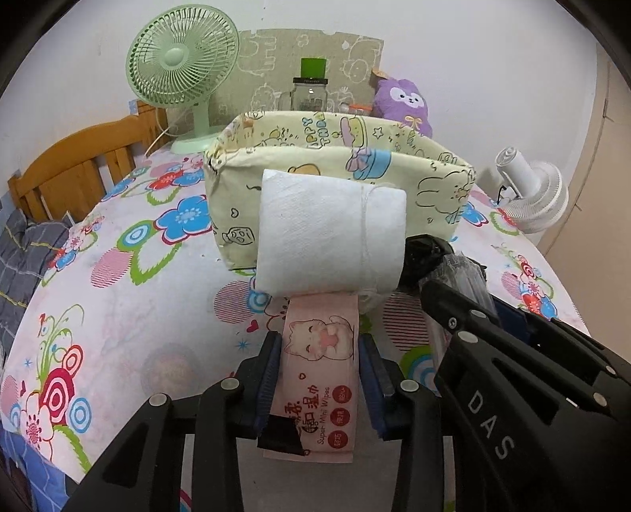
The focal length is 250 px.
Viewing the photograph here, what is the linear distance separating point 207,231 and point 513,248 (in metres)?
0.38

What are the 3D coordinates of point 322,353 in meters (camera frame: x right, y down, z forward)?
(0.003, 0.047, 0.112)

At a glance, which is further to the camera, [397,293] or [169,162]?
[169,162]

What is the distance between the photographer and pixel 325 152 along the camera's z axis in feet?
0.43

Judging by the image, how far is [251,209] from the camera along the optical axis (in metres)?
0.15

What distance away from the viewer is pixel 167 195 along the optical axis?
0.29 meters

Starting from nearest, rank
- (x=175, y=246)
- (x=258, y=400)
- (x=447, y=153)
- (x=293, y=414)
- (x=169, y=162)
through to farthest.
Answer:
(x=258, y=400), (x=293, y=414), (x=447, y=153), (x=175, y=246), (x=169, y=162)

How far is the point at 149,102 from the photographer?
12.17 inches

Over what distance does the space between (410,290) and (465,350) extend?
0.406 feet

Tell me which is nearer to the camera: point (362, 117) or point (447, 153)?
point (447, 153)

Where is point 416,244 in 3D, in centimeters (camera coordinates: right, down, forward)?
(6.5, -0.8, 14.9)

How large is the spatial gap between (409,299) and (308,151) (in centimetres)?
13.1

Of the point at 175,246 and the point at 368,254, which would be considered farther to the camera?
the point at 175,246

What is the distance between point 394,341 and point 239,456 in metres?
0.12

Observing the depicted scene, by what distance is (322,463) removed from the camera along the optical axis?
93 mm

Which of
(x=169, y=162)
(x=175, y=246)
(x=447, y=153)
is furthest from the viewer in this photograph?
(x=169, y=162)

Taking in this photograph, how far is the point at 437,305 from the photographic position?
0.10 metres

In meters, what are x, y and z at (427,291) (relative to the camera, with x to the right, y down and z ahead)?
(0.058, 0.018, 0.116)

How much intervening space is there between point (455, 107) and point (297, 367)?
79.1cm

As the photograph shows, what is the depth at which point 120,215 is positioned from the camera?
0.825 feet

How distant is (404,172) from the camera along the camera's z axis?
0.476ft

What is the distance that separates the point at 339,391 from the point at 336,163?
122 mm

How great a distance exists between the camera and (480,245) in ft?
0.80
